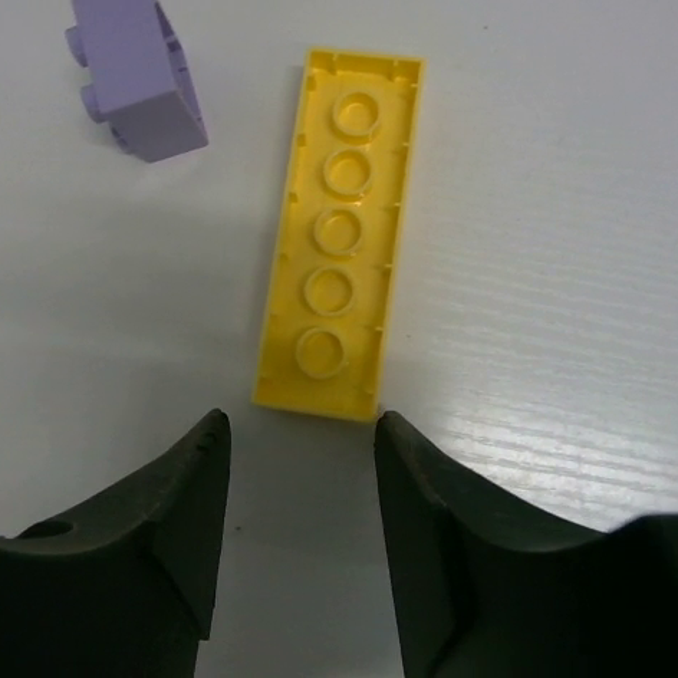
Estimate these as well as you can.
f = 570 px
For an arm entering from the left edge of the camera's view, which of the long yellow lego at column 323, row 336 or the purple lego at column 141, row 89 is first in line?
the purple lego

If this photo were rotated a quarter turn counterclockwise, would the purple lego at column 141, row 89 end up above or below the long yellow lego at column 323, row 336?
below

